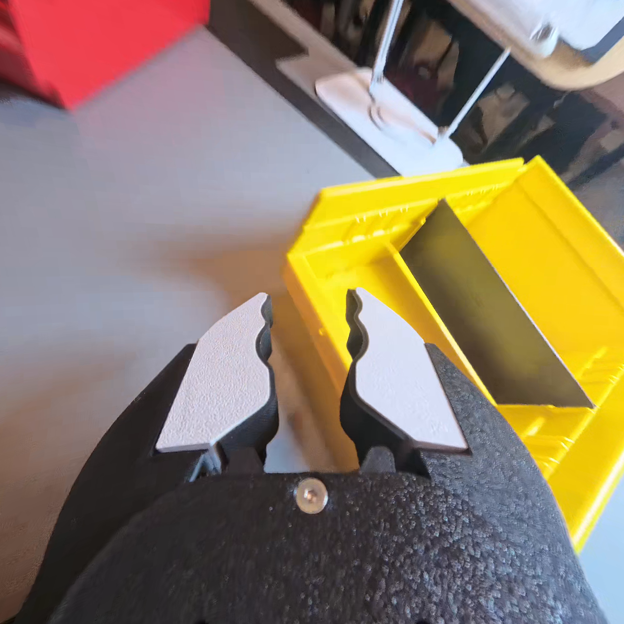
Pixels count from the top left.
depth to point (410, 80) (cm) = 153
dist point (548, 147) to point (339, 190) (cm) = 200
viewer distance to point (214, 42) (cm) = 35
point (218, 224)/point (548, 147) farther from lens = point (548, 147)
